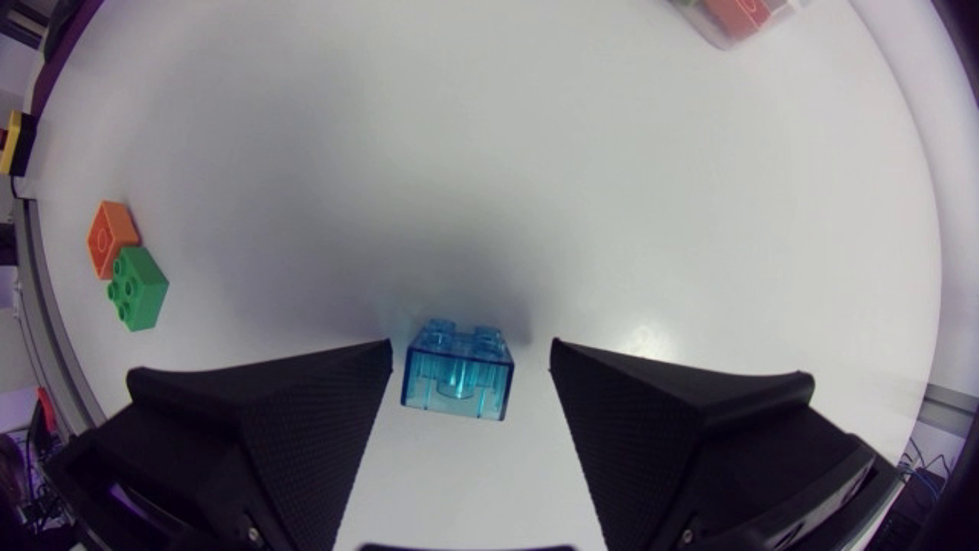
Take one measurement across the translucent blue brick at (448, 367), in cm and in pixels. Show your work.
Real size ≈ 3.1 cm
Edge pixels: (406, 361), (510, 377)
Apparent size = sqrt((510 - 406)^2 + (377 - 361)^2) = 105 px
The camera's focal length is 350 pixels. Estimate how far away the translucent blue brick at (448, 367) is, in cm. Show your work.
Depth = focal length * real size / apparent size = 350 * 3.1 / 105 = 10.3 cm
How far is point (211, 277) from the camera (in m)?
0.126
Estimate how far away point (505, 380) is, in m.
0.098
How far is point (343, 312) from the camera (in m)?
0.127
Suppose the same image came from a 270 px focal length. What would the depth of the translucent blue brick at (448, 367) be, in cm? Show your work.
Depth = focal length * real size / apparent size = 270 * 3.1 / 105 = 8.0 cm
